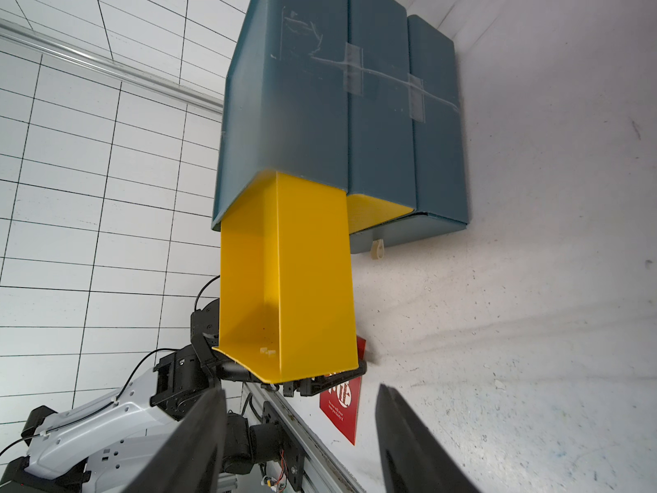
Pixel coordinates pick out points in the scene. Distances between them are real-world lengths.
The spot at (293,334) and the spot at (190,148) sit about 0.79 m from each other.
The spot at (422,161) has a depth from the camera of 0.27 m.
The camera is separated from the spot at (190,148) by 0.78 m.
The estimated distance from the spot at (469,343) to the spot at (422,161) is 0.17 m.
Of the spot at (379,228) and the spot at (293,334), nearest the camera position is the spot at (293,334).
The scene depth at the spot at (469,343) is 0.29 m.
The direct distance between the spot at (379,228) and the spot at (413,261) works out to 0.08 m.
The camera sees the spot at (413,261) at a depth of 0.35 m.
